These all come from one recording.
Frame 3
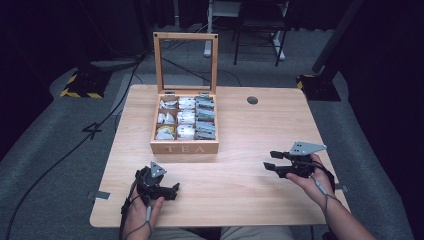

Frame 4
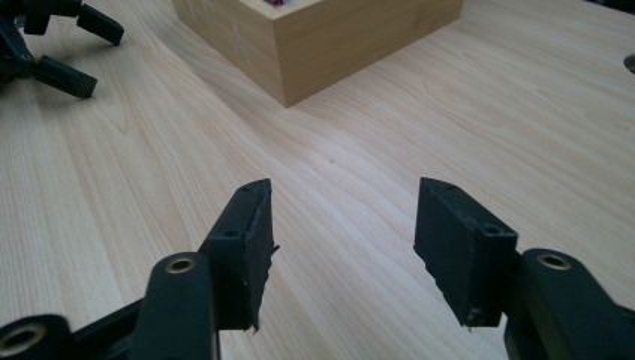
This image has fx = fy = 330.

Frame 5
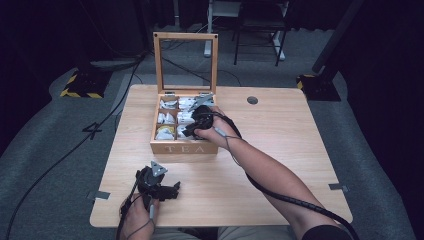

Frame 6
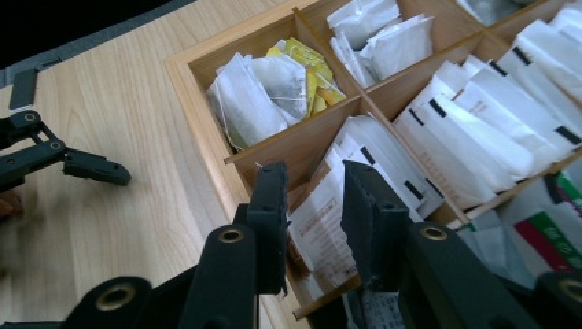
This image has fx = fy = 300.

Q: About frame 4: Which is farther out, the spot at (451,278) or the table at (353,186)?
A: The table at (353,186).
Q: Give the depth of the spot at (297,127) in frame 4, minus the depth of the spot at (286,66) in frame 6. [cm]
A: 9.9cm.
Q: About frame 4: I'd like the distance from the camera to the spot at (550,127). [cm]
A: 24.2cm.
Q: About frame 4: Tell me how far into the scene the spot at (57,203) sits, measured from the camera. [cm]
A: 22.3cm.
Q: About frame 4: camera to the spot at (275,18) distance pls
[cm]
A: 21.6cm.
